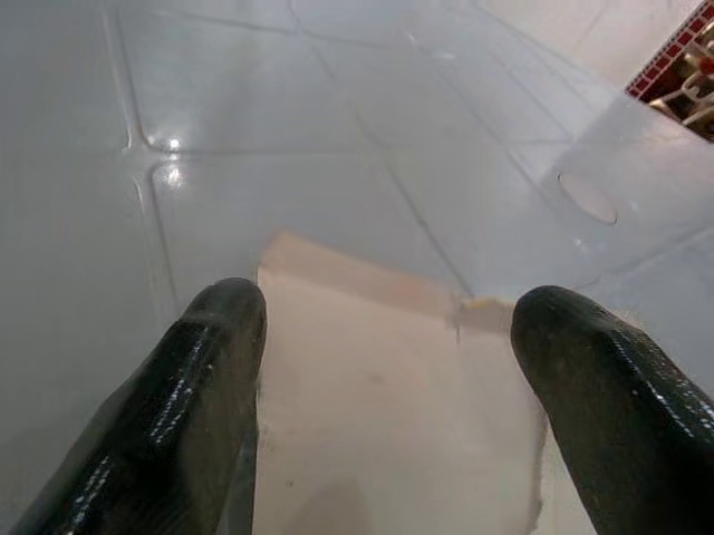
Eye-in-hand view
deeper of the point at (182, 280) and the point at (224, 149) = point at (224, 149)
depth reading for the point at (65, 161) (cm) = 14.3
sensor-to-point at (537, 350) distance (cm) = 9.4
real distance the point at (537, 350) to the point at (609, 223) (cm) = 24.2
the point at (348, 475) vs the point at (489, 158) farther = point at (489, 158)
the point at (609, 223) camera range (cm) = 29.4
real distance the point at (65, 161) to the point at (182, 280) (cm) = 5.8
